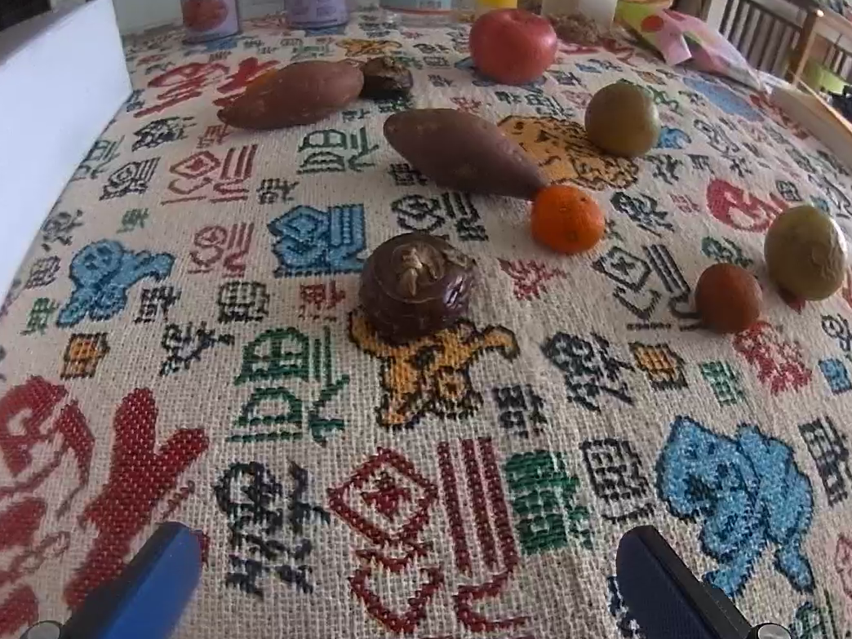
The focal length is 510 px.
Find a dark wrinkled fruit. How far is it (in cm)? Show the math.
Location: (418, 285)
Endpoints: (358, 300), (473, 268)
Apparent size = sqrt((473 - 358)**2 + (300 - 268)**2) = 119 px
Actual size ~ 4.3 cm
Depth = focal length * actual size / apparent size = 510 * 4.3 / 119 = 18.4 cm
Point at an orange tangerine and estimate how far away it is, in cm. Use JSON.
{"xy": [567, 217], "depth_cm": 19.8}
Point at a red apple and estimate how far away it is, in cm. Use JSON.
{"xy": [512, 44], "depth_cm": 29.9}
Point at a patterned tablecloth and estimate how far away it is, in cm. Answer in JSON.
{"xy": [412, 497], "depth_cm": 14.7}
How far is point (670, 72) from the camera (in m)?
0.415
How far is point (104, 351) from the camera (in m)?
0.174
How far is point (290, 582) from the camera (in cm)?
13.1
